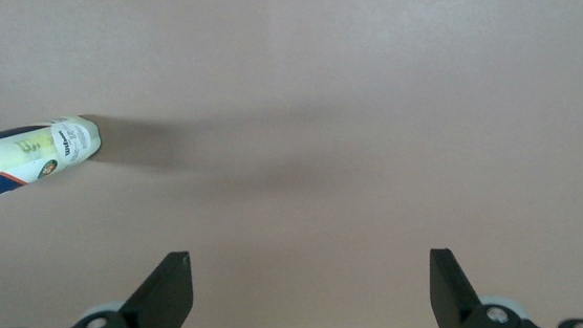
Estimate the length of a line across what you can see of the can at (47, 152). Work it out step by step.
Actual size ≈ 7.0 cm
Edges: (40, 123), (52, 173)
Size in the image = sqrt((52 - 40)^2 + (173 - 123)^2) = 51 px
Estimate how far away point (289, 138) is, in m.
0.627
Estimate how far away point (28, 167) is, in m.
0.485
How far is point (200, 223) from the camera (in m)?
0.653
